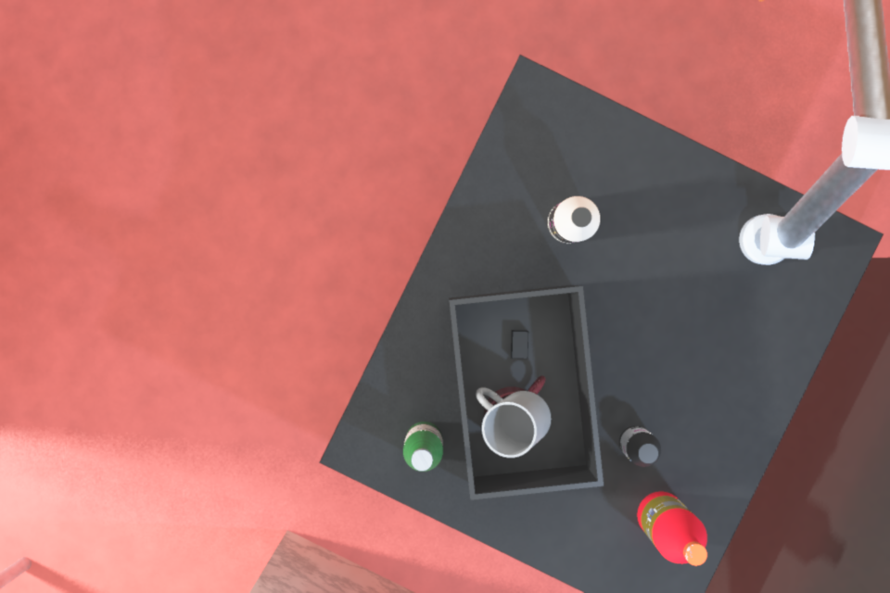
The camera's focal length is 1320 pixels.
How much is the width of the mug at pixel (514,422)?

The mug at pixel (514,422): about 0.10 m.

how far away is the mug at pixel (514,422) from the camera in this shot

Estimated at 2.04 m.

